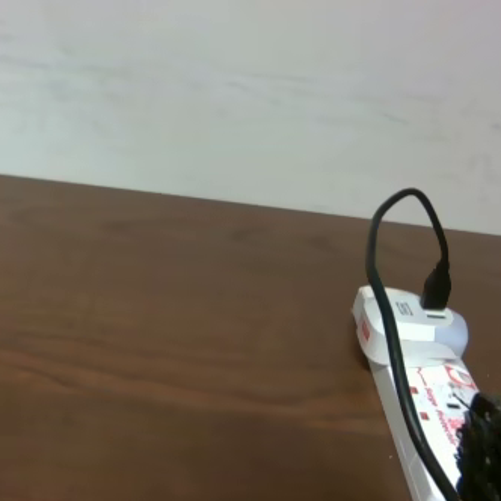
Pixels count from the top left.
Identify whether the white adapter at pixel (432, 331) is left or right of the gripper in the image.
right
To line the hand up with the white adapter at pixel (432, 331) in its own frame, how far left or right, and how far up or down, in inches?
right 6.0, down 4.1
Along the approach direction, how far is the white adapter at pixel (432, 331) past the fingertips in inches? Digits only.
8.3
